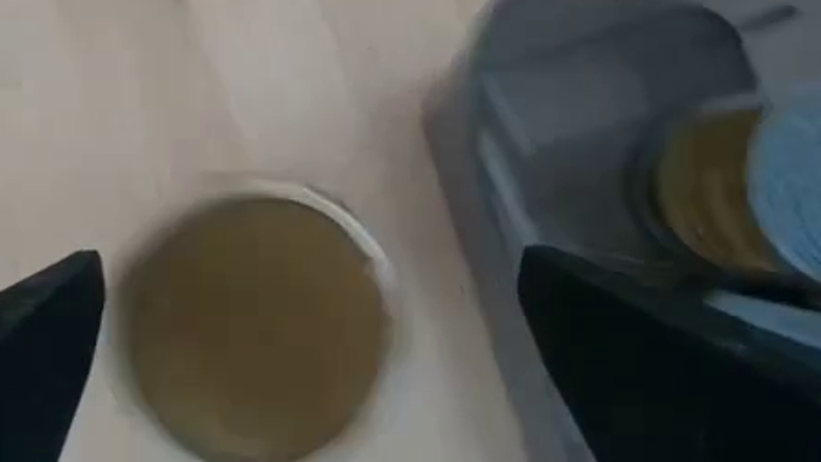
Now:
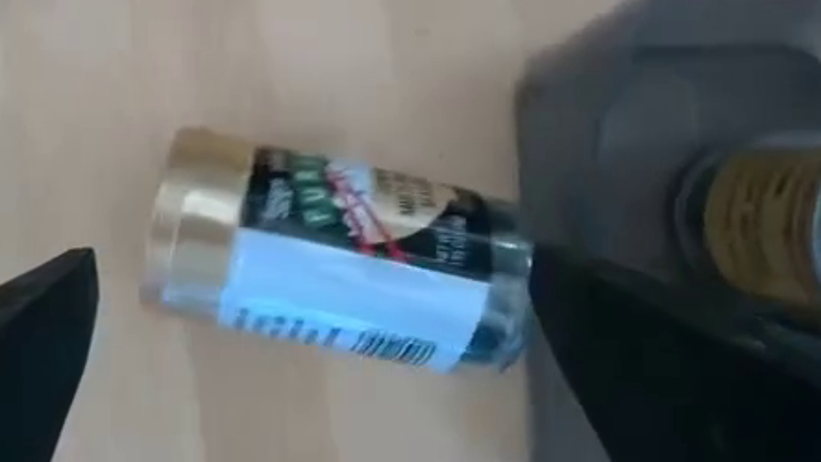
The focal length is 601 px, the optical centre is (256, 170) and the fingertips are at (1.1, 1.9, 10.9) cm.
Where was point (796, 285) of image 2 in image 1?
[754, 254]
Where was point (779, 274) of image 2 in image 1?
[736, 244]
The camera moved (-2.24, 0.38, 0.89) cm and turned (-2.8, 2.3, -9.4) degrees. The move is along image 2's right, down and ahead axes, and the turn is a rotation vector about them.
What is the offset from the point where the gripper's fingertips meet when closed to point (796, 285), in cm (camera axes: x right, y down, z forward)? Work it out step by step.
In image 1: (754, 254)
Lens distortion: small
With the camera's turn undone = (754, 254) rotated by (2.8, -2.3, 9.4) degrees = (694, 297)
Parallax in x = 694 - 796 = -102 px
Pixels from centre = 694 - 256 = 438 px
Depth = (focal length * move right - pixels from centre * move ahead) / parallax = (601 * (-2.24) - 438 * 0.89) / (-102) = (-1346.24 - 389.82) / (-102) = -1736.06 / (-102) = 17.0 cm
Right of the camera = (x - centre x) * depth / focal length = (796 - 256) * 17.0 / 601 = 15.3 cm
Down from the camera = (y - centre y) * depth / focal length = (285 - 170) * 17.0 / 601 = 3.3 cm
From the fingertips = (right, down, depth) - fingertips = (15.3, 3.3, 17.0) - (1.1, 1.9, 10.9) = (14.2, 1.4, 6.1) cm
Between the fingers? no
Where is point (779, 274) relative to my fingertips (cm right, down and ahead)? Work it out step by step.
In image 1: (736, 244)
Lens distortion: small
With the camera's turn undone = (736, 244) rotated by (2.8, -2.3, 9.4) degrees = (679, 285)
Parallax in x = 679 - 779 = -100 px
Pixels from centre = 679 - 256 = 423 px
Depth = (focal length * move right - pixels from centre * move ahead) / parallax = (601 * (-2.24) - 423 * 0.89) / (-100) = (-1346.24 - 376.47) / (-100) = -1722.71 / (-100) = 17.2 cm
Right of the camera ≈ 15.2 cm
Down from the camera ≈ 3.0 cm
From the fingertips = (right, down, depth) - fingertips = (15.2, 3.0, 17.2) - (1.1, 1.9, 10.9) = (14.1, 1.1, 6.3) cm
Between the fingers? no
